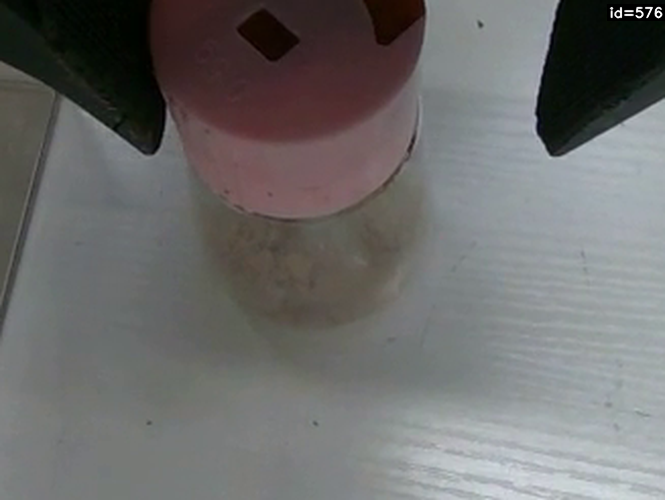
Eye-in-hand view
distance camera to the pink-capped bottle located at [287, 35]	12.8cm
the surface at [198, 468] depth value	21.4cm
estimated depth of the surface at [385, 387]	21.9cm
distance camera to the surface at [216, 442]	21.6cm
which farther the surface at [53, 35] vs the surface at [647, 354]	the surface at [647, 354]
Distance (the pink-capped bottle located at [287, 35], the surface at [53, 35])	4.7cm
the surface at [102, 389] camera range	22.1cm
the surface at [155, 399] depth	21.9cm
